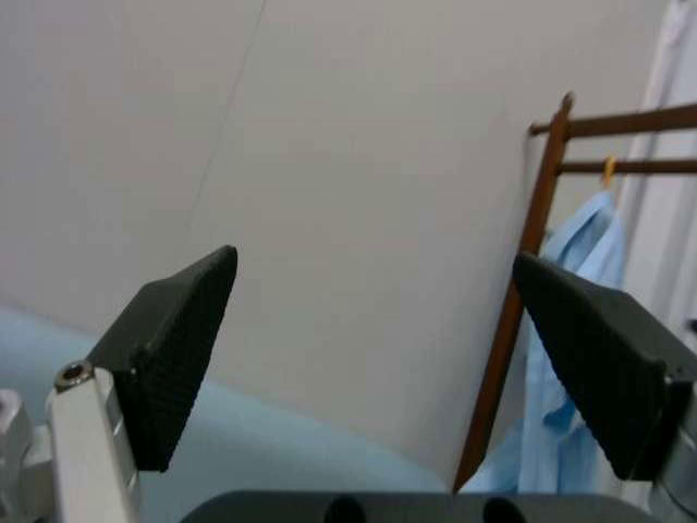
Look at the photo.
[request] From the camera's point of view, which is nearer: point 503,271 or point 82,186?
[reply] point 82,186
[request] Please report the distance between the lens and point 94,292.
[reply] approx. 0.495 m
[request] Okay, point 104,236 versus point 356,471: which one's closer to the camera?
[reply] point 104,236
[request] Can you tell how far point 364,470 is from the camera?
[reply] approx. 0.649 m
